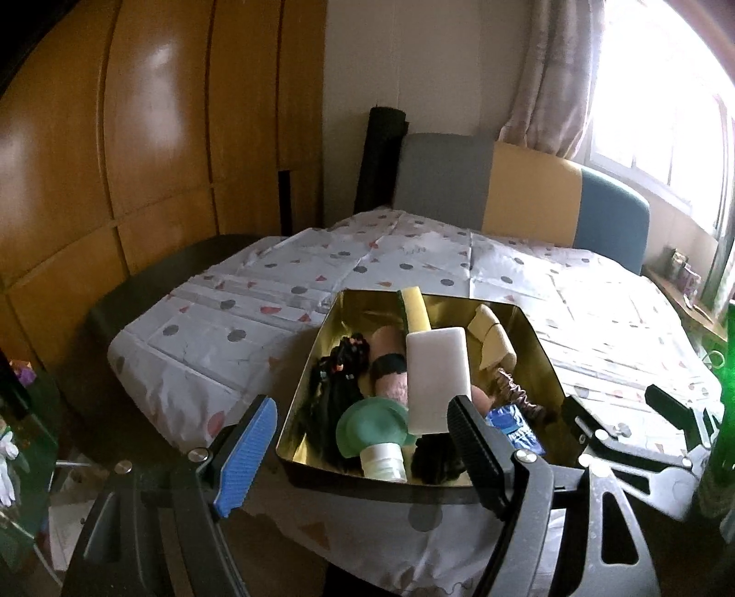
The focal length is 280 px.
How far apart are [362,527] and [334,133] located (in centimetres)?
160.9

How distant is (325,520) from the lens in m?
0.199

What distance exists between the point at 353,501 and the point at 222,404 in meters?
0.184

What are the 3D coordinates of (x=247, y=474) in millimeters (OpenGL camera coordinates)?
(-38, -52, -80)

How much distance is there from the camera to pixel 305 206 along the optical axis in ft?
4.437

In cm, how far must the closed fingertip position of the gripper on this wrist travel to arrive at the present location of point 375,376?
17.4

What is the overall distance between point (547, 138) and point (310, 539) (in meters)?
1.386

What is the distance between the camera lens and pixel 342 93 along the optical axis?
3.708ft

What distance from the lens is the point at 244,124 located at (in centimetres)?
81.1

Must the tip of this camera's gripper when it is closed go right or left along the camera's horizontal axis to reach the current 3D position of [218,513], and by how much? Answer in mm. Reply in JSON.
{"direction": "left", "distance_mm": 38}

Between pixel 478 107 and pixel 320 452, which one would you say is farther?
pixel 478 107

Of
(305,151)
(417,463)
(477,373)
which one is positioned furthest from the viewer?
(305,151)

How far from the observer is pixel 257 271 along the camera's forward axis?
57.1 centimetres

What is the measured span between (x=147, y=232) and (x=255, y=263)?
411 mm

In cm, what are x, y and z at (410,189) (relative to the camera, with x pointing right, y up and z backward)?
(20.0, 52.8, -104.2)

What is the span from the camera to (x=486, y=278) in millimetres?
581

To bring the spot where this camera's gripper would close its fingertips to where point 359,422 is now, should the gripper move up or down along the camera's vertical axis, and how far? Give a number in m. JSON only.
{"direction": "down", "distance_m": 0.057}

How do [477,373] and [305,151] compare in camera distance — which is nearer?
[477,373]

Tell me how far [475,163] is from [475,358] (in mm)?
895

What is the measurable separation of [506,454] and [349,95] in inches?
63.28

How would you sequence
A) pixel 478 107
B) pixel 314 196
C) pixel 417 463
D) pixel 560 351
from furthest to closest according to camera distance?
1. pixel 314 196
2. pixel 478 107
3. pixel 560 351
4. pixel 417 463

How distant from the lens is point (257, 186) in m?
1.011

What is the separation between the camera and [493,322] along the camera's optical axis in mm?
357

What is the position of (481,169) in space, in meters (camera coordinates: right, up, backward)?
(0.460, 0.577, -0.898)

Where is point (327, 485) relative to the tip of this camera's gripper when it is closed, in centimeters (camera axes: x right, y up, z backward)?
(-2.8, -10.2, -7.4)

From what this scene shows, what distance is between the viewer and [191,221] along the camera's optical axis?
77.7cm

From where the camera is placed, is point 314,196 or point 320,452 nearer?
point 320,452
